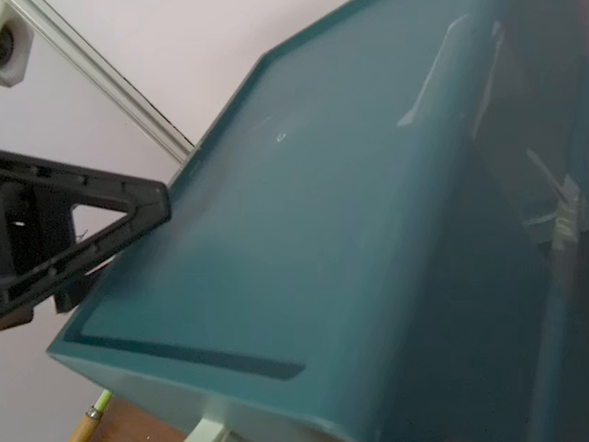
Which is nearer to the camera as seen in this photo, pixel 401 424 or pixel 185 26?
pixel 401 424

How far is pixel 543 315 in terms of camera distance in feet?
0.463

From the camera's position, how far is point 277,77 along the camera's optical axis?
0.276 meters

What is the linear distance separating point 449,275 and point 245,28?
415mm

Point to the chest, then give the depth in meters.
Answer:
(334, 222), 0.134 meters

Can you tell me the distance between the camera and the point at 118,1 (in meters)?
0.569

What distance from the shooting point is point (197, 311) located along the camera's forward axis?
0.158m

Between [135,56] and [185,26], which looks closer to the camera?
[185,26]

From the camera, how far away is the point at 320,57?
0.242m

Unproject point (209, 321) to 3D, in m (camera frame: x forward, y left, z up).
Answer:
(0.148, 0.025, -0.029)

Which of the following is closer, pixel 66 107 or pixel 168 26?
pixel 168 26

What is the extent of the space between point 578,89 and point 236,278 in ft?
0.537

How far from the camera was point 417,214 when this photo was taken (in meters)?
0.110

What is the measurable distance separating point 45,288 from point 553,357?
7.13 inches

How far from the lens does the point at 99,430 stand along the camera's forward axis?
26.39 inches

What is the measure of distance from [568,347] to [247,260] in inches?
4.30

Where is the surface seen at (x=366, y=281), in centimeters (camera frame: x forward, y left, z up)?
(10.4, -1.7, -1.2)

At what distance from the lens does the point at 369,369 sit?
0.092 m
